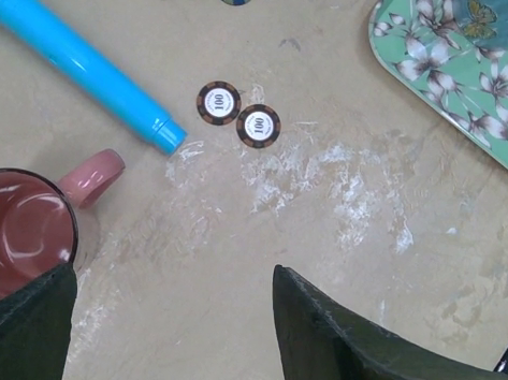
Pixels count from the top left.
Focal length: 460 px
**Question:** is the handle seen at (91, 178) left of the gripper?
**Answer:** Yes.

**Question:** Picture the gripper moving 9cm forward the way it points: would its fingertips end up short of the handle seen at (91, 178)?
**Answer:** Yes.

